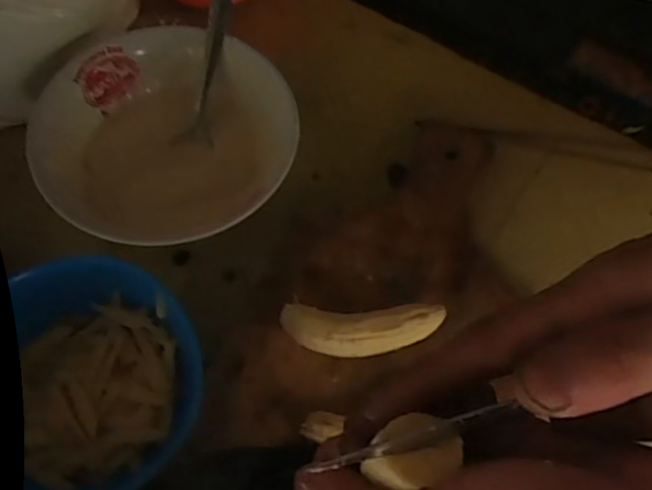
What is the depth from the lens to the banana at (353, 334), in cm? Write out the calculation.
Opposite edges: (279, 320), (445, 320)
Physical size across the line of sight: about 9.5 cm
Apparent size = 445 - 279 = 166 px
Focal length: about 630 px
Depth = focal length * physical size / apparent size = 630 * 9.5 / 166 = 36.1 cm
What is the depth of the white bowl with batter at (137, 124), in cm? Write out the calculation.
Opposite edges: (26, 136), (299, 136)
Physical size across the line of sight: about 17.4 cm
Apparent size = 299 - 26 = 273 px
Depth = focal length * physical size / apparent size = 630 * 17.4 / 273 = 40.2 cm
